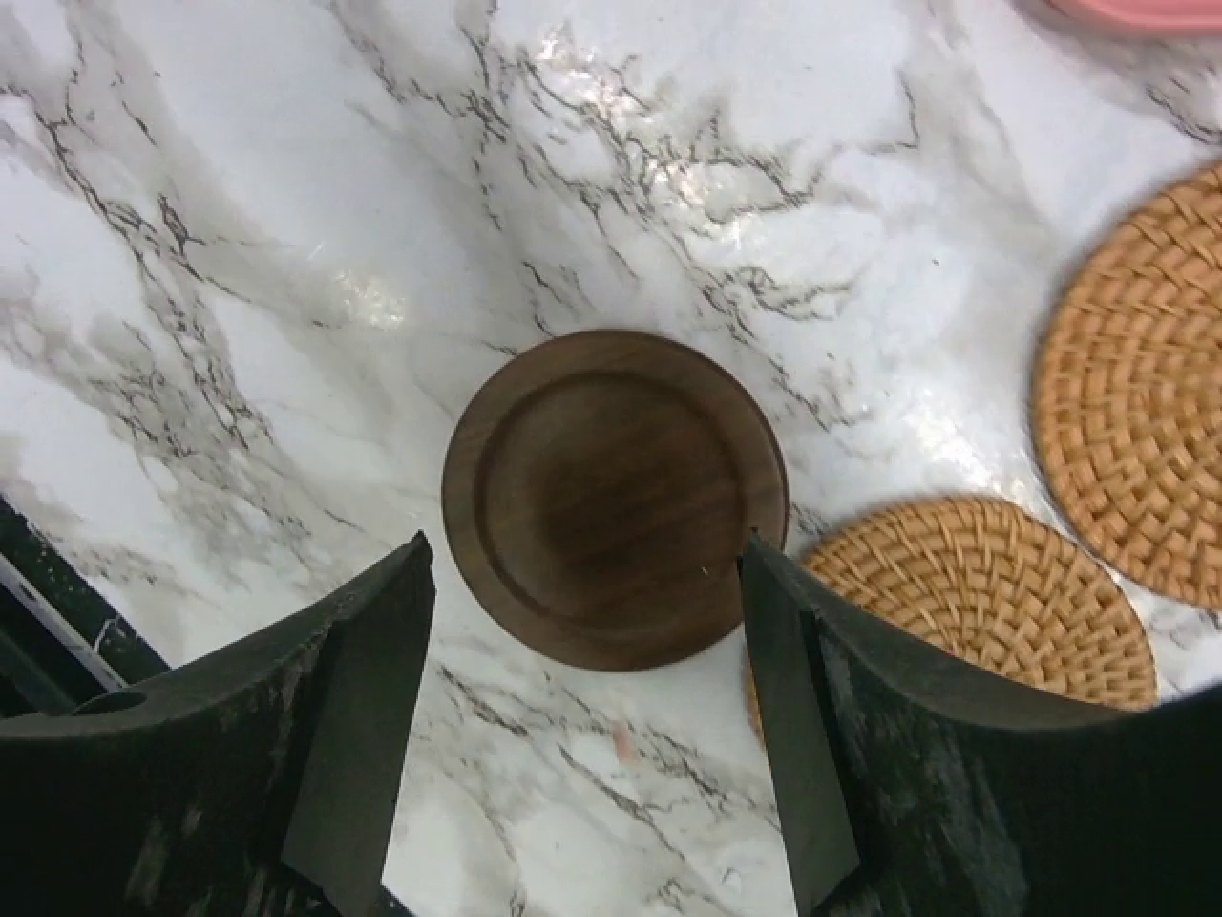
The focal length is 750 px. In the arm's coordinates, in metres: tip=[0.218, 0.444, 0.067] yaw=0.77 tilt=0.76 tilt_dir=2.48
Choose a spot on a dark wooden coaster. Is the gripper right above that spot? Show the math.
Dark wooden coaster: pixel (613, 463)
Going straight down, the gripper lands at: (615, 518)
Error right in the picture ≈ 0.000 m
Error up in the picture ≈ 0.014 m
Picture right, in the arm's axes = (cos(yaw), sin(yaw)) = (cos(0.77), sin(0.77)) = (0.718, 0.696)
Picture up, in the arm's axes = (-sin(yaw), cos(yaw)) = (-0.696, 0.718)
Move = error right × picture right + error up × picture up = 0.000 × (0.718, 0.696) + 0.014 × (-0.696, 0.718) = (-0.010, 0.010) m
Goal = tip + move = (0.218, 0.444) + (-0.010, 0.010) = (0.208, 0.454) m
Distance to move = √((-0.010)² + 0.010²) = 0.014 m
Lined up (within 0.02 m)? 0.014 < 0.02, so yes
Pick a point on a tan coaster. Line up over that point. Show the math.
Tan coaster: pixel (1127, 400)
Going straight down, the gripper lands at: (615, 518)
Error right in the picture ≈ 0.122 m
Error up in the picture ≈ 0.029 m
Picture right, in the arm's axes = (cos(yaw), sin(yaw)) = (cos(0.77), sin(0.77)) = (0.718, 0.696)
Picture up, in the arm's axes = (-sin(yaw), cos(yaw)) = (-0.696, 0.718)
Move = error right × picture right + error up × picture up = 0.122 × (0.718, 0.696) + 0.029 × (-0.696, 0.718) = (0.067, 0.106) m
Goal = tip + move = (0.218, 0.444) + (0.067, 0.106) = (0.285, 0.550) m
Distance to move = √(0.067² + 0.106²) = 0.125 m
Lined up before moving (within 0.02 m)? 0.125 ≥ 0.02, so no
